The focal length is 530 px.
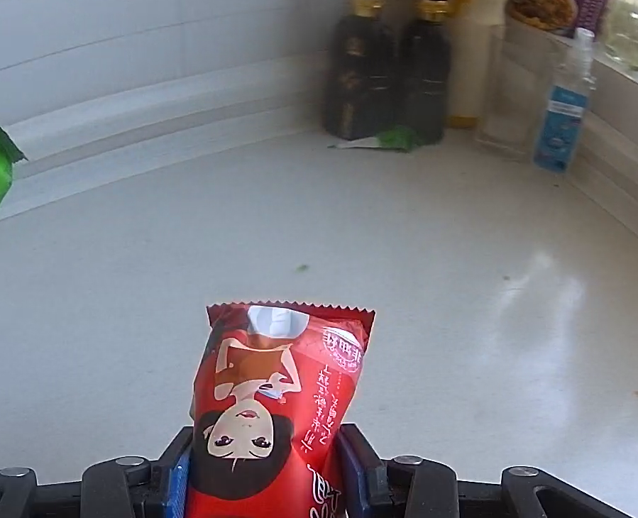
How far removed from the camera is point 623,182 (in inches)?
16.16

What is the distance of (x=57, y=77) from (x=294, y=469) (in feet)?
1.20

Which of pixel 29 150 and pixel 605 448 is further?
pixel 29 150

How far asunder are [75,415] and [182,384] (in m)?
0.06

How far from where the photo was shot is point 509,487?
8.2cm

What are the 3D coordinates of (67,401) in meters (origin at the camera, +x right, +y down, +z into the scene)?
(-0.128, 0.071, 0.242)

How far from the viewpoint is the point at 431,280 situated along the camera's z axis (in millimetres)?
332

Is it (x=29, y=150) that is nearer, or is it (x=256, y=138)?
(x=29, y=150)

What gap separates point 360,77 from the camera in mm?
425

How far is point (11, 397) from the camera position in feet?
0.79

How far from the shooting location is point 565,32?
0.45 meters

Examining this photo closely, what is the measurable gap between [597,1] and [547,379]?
14.81 inches

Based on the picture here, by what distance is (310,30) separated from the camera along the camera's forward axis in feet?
1.46

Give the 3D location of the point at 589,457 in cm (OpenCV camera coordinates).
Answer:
(14.5, 9.9, 23.9)

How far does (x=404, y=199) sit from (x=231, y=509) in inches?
13.08

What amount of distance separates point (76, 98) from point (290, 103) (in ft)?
0.61

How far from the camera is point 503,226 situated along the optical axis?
0.39 meters

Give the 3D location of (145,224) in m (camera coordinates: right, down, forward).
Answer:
(-0.120, -0.025, 0.357)

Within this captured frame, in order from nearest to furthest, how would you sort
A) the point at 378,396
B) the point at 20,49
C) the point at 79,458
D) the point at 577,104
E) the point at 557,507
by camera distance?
the point at 557,507, the point at 79,458, the point at 378,396, the point at 20,49, the point at 577,104

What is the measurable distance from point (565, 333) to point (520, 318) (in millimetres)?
31

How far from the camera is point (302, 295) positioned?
31.3 centimetres

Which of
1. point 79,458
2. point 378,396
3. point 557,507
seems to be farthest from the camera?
point 378,396

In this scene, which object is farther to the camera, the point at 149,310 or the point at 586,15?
the point at 586,15
